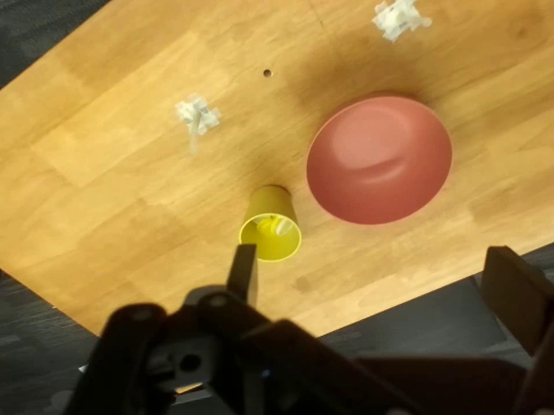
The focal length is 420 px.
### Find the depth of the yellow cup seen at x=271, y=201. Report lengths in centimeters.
53.1 cm

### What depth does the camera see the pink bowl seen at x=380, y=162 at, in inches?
21.4 in

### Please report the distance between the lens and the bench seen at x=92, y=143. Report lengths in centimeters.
54.7 cm

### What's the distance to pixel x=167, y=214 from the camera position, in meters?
0.609 m

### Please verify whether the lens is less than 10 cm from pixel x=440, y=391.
yes

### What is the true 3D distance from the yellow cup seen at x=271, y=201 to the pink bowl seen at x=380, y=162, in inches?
5.9 in

